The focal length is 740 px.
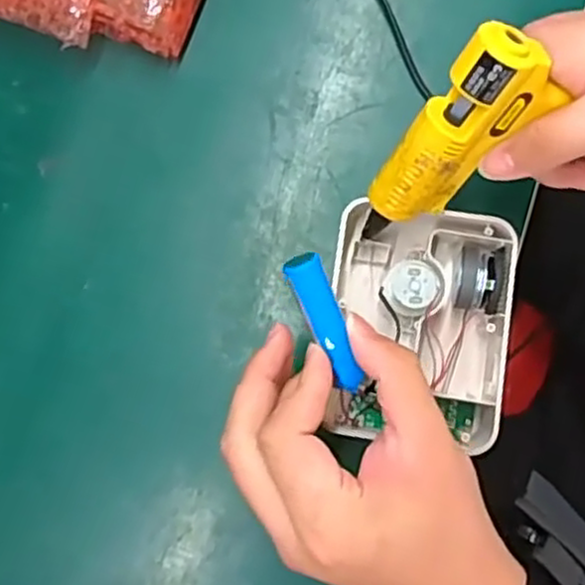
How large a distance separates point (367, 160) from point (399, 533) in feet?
0.732

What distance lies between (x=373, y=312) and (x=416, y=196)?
0.091 m

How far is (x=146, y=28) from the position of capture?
43.4 cm

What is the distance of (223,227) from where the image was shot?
0.456 m

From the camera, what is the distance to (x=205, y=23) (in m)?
0.460

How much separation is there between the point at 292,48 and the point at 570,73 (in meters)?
0.193

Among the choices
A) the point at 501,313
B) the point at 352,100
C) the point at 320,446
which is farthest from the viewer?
the point at 352,100

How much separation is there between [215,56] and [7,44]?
0.135 metres

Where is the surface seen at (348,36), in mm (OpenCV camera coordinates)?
(36, -166, 456)

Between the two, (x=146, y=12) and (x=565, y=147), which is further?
(x=146, y=12)

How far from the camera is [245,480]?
0.343 meters

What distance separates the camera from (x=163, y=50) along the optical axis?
17.54 inches

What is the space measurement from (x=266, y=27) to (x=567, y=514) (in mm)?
330

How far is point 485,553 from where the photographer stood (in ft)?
1.171

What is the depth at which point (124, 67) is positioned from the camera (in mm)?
457

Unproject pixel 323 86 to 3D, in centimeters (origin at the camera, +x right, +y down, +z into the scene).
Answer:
(2.0, -13.2, 45.5)

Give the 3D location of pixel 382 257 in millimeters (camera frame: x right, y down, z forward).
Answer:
(54, -23, 438)

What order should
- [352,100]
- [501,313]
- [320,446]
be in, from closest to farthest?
[320,446] → [501,313] → [352,100]

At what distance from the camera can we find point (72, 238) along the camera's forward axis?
459 mm

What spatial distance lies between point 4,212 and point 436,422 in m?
0.290

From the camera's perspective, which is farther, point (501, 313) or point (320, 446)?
point (501, 313)

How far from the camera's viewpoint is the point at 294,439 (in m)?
0.325
